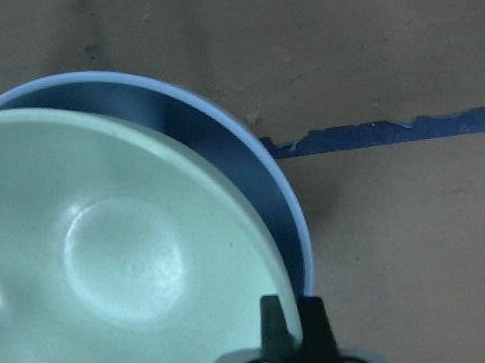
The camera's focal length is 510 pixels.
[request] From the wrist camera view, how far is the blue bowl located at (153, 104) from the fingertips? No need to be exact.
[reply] 9 centimeters.
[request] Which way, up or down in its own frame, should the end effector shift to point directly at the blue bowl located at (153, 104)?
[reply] Up.
